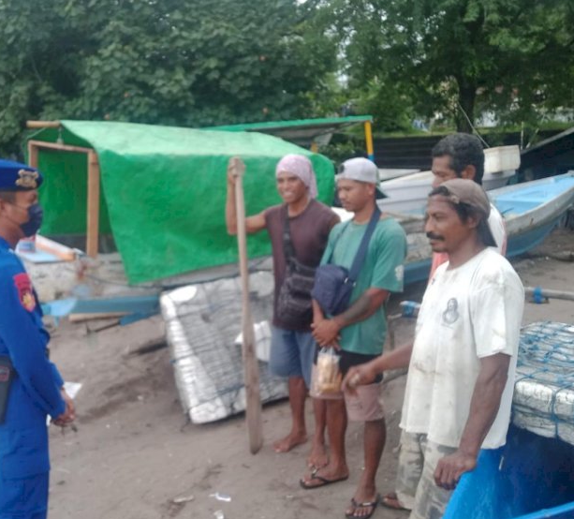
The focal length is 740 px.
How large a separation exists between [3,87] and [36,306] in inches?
311

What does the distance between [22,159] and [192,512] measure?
8.79 m

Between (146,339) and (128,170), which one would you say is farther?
(146,339)

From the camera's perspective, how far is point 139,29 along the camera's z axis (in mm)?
9205

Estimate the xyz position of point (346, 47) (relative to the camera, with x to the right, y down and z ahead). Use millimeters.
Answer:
(772, -2739, 9606)

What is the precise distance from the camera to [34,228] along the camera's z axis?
10.7 feet

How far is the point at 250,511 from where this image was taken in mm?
3981

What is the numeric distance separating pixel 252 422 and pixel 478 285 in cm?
256

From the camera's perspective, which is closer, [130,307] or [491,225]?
[491,225]

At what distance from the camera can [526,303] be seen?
6.80 metres

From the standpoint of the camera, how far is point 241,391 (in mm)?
5426

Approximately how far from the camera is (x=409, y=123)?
46.6ft

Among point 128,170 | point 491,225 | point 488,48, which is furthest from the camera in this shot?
point 488,48

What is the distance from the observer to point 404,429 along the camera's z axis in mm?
2753

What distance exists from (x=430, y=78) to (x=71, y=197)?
6.33m

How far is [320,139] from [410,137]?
6.04m

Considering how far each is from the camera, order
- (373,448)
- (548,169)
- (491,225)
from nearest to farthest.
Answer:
(491,225), (373,448), (548,169)

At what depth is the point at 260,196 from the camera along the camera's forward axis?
551 cm

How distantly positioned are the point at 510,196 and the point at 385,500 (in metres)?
6.65

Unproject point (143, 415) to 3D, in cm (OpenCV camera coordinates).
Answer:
(-112, 122, 573)

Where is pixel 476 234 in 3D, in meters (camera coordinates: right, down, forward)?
(0.65, -0.09, 2.56)

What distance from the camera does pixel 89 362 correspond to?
6829 mm

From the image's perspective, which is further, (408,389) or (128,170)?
(128,170)
